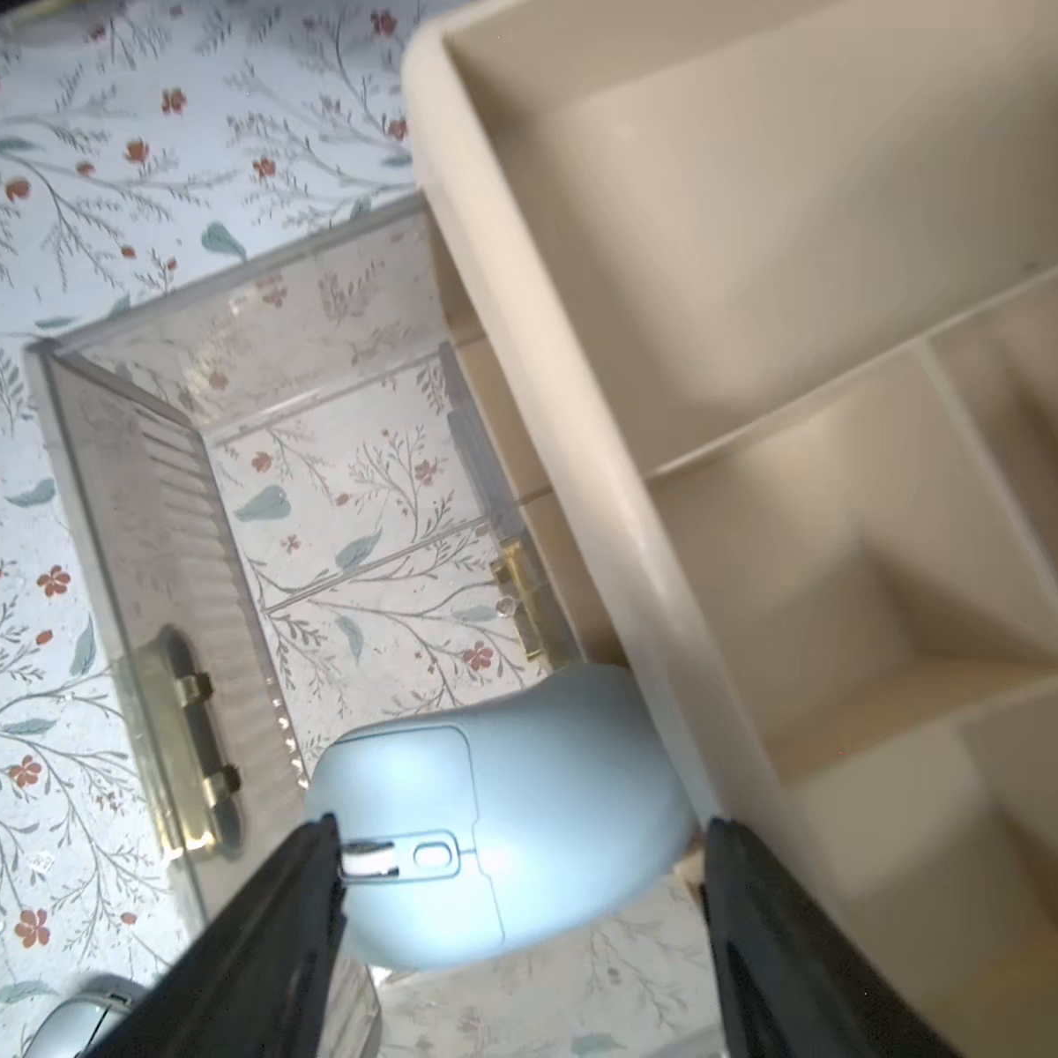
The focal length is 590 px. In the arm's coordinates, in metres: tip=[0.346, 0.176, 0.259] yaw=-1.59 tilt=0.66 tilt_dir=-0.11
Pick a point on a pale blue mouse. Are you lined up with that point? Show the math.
Pale blue mouse: pixel (532, 761)
Spot straight below the gripper: (519, 787)
Error right in the picture ≈ 0.004 m
Error up in the picture ≈ 0.005 m
Picture right, in the arm's axes = (cos(yaw), sin(yaw)) = (cos(-1.59), sin(-1.59)) = (-0.019, -1.000)
Picture up, in the arm's axes = (-sin(yaw), cos(yaw)) = (1.000, -0.019)
Move = error right × picture right + error up × picture up = 0.004 × (-0.019, -1.000) + 0.005 × (1.000, -0.019) = (0.005, -0.004) m
New position = tip + move = (0.346, 0.176) + (0.005, -0.004) = (0.351, 0.172) m
Distance to move = √(0.005² + (-0.004)²) = 0.006 m
Lined up (within 0.02 m)? 0.006 < 0.02, so yes
